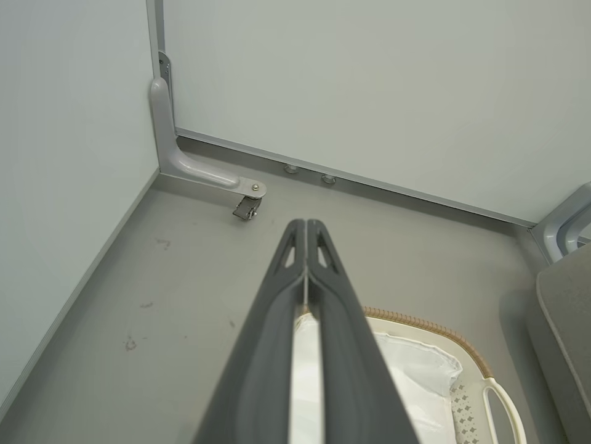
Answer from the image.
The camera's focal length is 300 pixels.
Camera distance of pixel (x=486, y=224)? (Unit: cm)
83.6 cm
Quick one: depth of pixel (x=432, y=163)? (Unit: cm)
66.5 cm
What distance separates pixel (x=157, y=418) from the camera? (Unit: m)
0.406 m
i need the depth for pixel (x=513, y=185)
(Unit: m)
0.687 m
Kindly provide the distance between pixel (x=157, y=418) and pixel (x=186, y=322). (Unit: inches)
5.3 in
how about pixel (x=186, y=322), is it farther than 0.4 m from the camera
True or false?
true
